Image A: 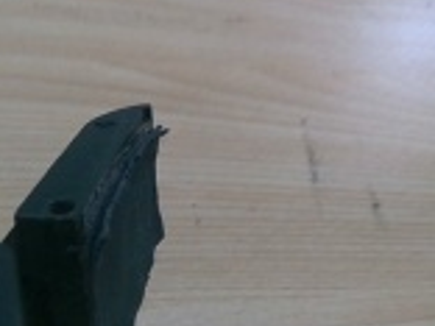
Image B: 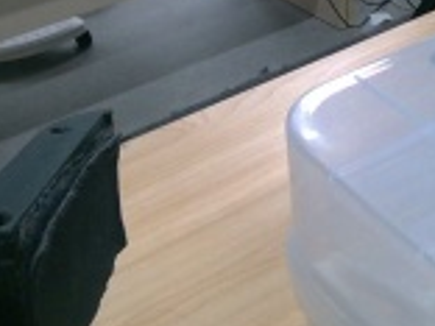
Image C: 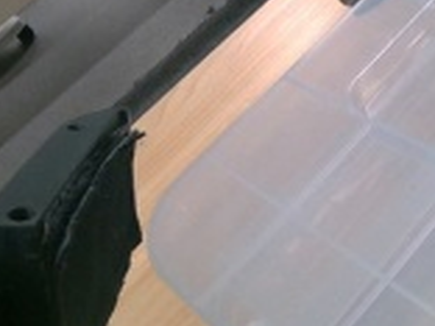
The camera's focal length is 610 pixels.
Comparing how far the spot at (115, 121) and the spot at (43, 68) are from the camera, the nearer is the spot at (115, 121).
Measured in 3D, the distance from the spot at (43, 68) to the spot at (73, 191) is 1852 mm.
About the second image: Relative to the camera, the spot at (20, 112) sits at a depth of 1763 mm.
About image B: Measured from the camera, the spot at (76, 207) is 82 mm away.
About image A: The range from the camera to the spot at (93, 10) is 245 mm.
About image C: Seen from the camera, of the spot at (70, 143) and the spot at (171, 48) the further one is the spot at (171, 48).
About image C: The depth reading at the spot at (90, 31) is 1864 mm.
